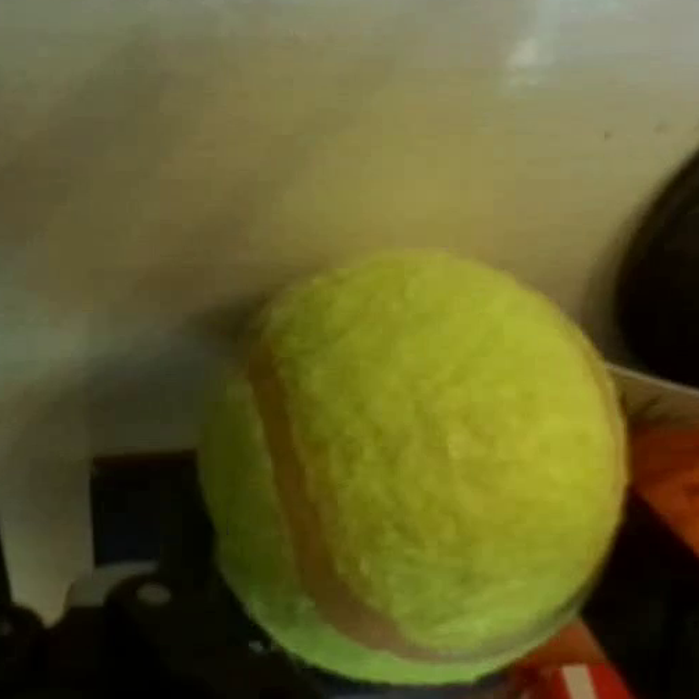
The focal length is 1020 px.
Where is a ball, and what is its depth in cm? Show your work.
Location: (410, 443)
Endpoints: (229, 379), (600, 565)
Span in pixels = √((600 − 229)² + (565 − 379)²) = 415 px
True span ≈ 5.5 cm
Distance from the camera = focal length × true span ÷ span in pixels = 1020 × 5.5 ÷ 415 = 13.5 cm
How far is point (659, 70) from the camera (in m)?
0.127
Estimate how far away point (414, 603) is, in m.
0.128
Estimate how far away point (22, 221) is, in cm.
13.8
